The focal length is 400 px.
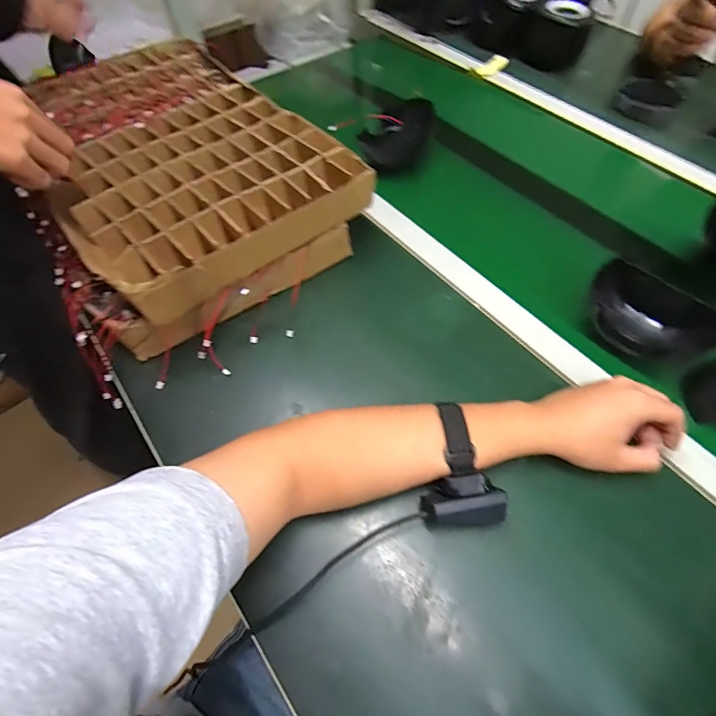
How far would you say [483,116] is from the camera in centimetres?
103.1

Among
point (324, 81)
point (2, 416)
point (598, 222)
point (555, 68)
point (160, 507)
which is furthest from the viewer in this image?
point (2, 416)

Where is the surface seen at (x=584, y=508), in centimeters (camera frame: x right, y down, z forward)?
(20.8, 13.8, 37.1)

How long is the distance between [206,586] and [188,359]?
11.58 inches

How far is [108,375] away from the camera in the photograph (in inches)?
18.04

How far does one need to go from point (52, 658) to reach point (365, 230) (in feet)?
1.632

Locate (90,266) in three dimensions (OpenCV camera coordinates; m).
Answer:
(-0.263, -0.090, 0.397)

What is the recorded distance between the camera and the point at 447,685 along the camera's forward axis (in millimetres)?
316

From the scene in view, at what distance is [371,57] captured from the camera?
43.02 inches

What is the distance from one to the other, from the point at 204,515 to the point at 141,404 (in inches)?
9.91

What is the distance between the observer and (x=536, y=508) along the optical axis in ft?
1.227

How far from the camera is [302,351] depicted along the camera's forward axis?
19.20 inches

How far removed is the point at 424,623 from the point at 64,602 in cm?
27.1

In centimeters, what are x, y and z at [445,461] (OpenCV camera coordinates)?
(7.6, 9.1, 35.2)

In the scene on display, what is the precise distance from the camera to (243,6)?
95.1 cm

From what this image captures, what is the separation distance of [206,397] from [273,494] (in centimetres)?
18.2

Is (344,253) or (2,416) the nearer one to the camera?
(344,253)

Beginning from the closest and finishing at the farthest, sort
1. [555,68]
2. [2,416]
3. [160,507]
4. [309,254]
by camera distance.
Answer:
[160,507] < [309,254] < [555,68] < [2,416]

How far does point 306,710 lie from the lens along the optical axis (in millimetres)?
306

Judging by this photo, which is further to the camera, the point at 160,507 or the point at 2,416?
the point at 2,416

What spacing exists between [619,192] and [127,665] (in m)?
1.225

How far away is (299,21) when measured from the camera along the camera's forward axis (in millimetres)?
971

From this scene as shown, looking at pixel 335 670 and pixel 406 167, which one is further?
pixel 406 167
